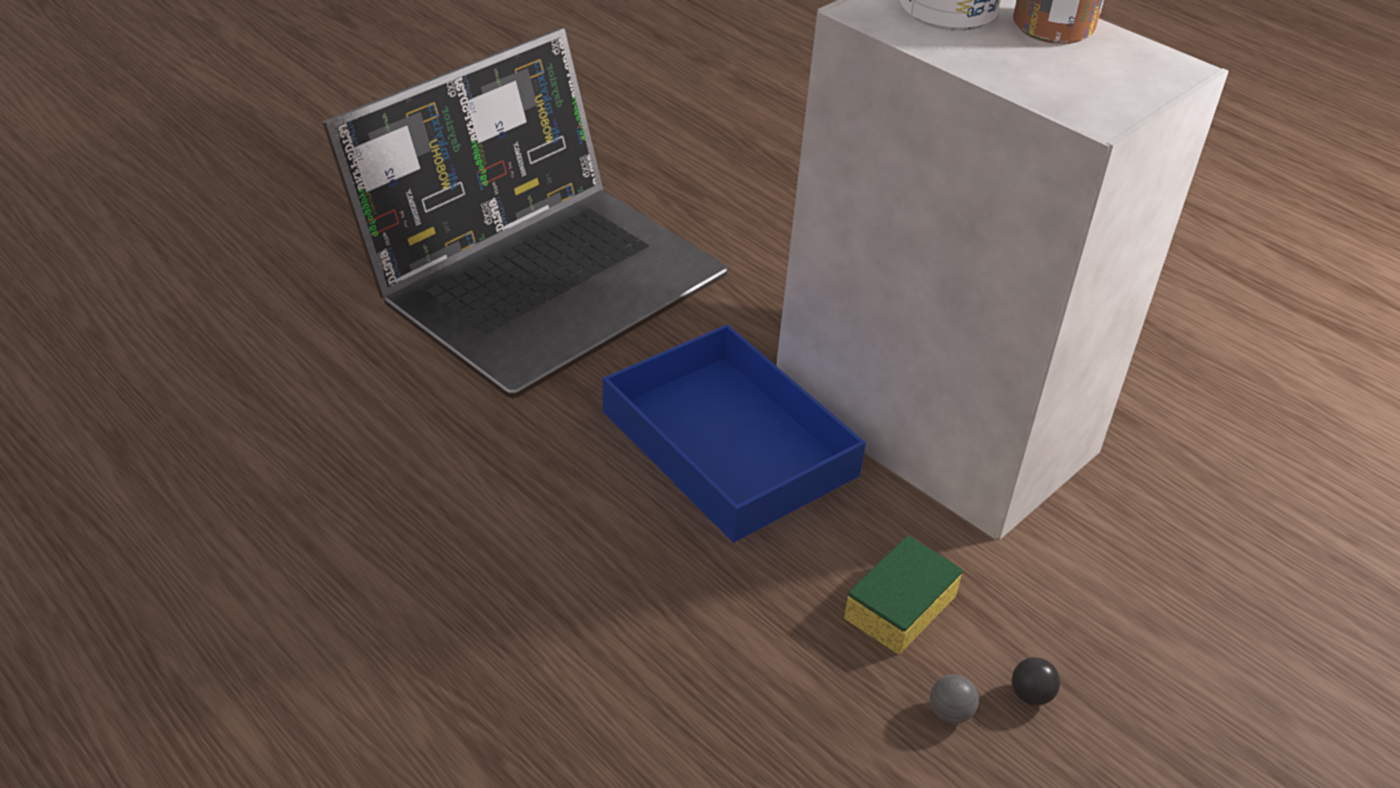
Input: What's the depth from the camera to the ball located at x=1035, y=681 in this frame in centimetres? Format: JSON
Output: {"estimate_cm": 122}
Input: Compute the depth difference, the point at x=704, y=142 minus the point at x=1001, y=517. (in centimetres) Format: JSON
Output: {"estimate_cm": 57}
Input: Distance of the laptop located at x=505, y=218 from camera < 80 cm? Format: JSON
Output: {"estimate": false}
